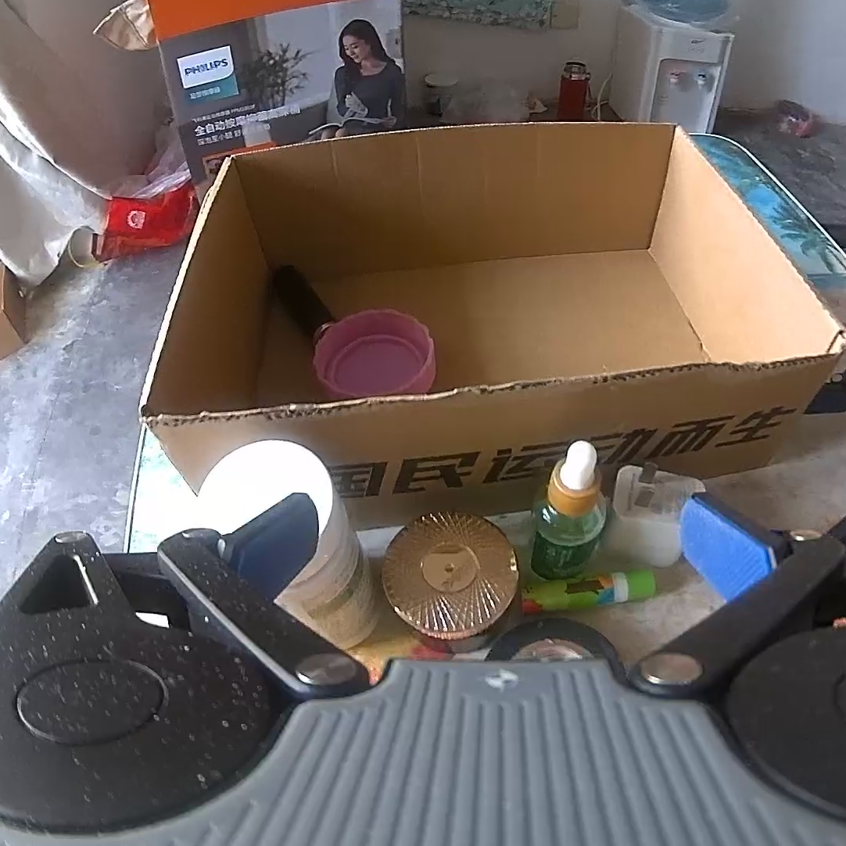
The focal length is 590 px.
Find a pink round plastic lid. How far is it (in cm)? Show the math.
Location: (375, 353)
Opposite edges: (314, 357), (433, 348)
Span in pixels = sqrt((433 - 314)^2 + (357 - 348)^2) = 119 px
Real span ≈ 7.4 cm
Distance from the camera = focal length * real span / span in pixels = 590 * 7.4 / 119 = 36.7 cm
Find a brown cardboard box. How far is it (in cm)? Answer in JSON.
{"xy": [593, 286], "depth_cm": 42.7}
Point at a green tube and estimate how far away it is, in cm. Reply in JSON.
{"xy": [601, 589], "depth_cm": 26.1}
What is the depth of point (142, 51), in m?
1.17
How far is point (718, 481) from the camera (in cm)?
31.8
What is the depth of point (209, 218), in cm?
29.3
